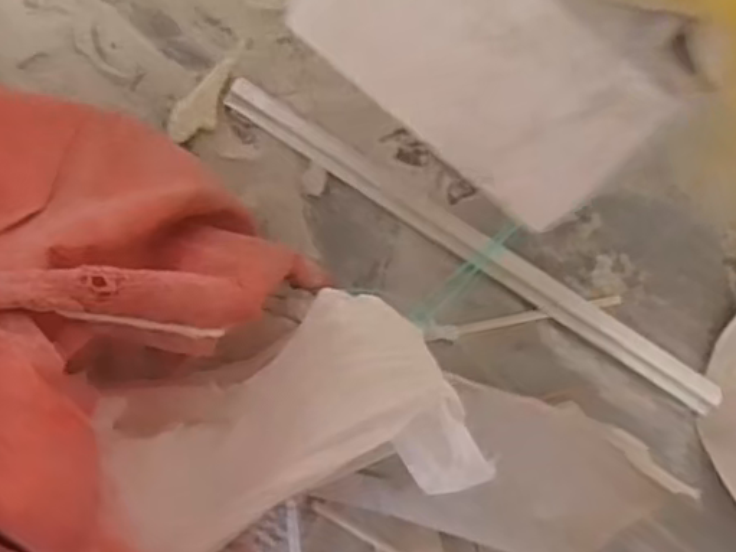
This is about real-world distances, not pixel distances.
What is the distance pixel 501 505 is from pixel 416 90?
22.7cm

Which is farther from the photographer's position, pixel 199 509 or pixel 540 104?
pixel 540 104

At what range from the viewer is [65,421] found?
0.258 metres

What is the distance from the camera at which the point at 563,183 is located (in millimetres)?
456

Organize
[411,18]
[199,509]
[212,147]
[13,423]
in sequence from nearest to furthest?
[13,423] → [199,509] → [411,18] → [212,147]

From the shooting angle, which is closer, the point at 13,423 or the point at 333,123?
the point at 13,423

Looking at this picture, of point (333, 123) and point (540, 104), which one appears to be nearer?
point (540, 104)

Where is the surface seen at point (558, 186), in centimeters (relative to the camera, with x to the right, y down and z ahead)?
(9.5, -4.5, 45.7)

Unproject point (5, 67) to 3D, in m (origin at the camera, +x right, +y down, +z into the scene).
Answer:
(-0.222, -0.128, 0.513)

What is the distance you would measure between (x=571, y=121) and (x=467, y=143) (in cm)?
5.1

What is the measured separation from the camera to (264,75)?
53.0 cm

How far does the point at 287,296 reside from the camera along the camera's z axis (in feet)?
1.558

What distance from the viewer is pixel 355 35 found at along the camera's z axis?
0.442 m

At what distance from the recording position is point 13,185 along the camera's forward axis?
1.245 ft

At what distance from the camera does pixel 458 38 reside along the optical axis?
438 millimetres

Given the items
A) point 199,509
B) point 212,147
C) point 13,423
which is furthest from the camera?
point 212,147

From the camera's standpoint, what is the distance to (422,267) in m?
0.550

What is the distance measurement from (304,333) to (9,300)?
17.2 cm

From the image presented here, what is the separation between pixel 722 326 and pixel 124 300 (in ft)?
1.297

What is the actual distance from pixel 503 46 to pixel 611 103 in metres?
0.058

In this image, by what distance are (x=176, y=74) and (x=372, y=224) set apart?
0.500 feet

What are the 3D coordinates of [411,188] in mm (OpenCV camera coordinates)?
(26, -54, 541)

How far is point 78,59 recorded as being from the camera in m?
0.520
